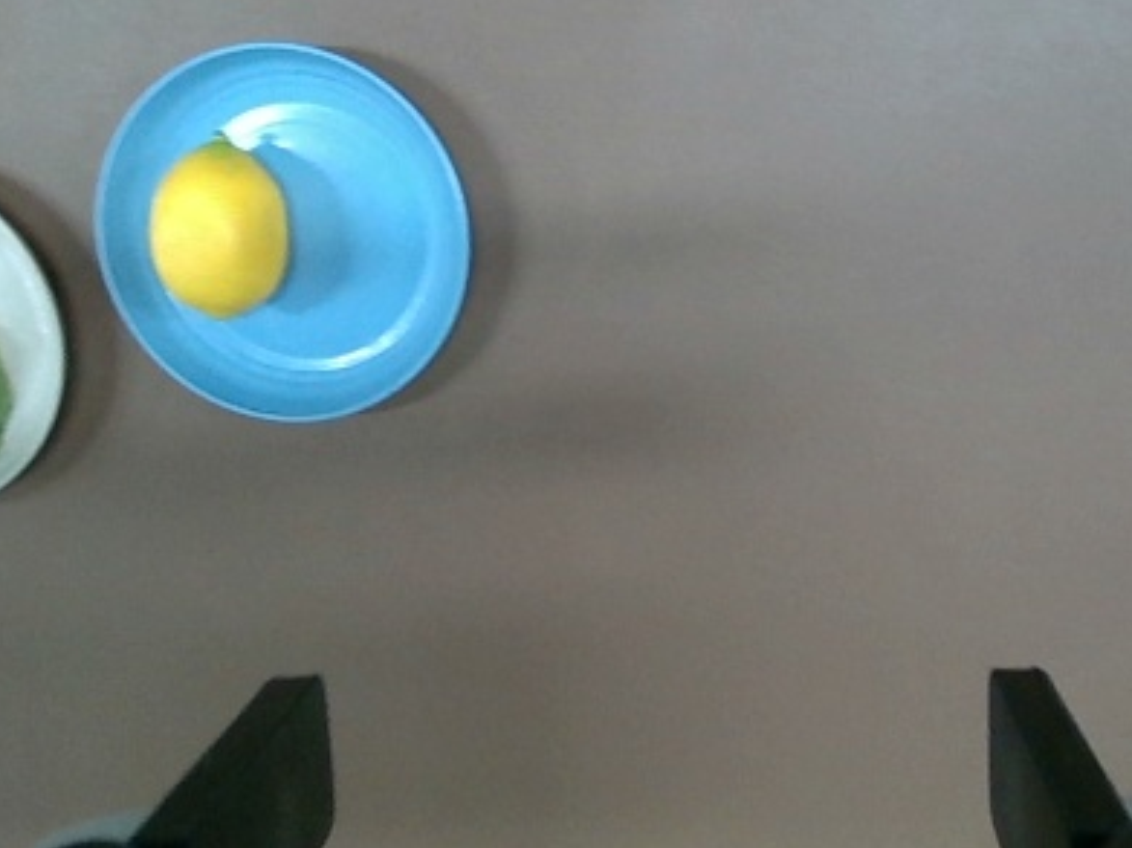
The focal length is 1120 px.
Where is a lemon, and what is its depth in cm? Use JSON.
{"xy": [218, 209], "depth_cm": 54.2}
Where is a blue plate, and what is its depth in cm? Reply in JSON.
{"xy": [360, 316], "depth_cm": 59.5}
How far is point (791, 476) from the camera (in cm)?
60.2
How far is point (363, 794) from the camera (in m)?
0.65
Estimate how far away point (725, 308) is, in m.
0.59
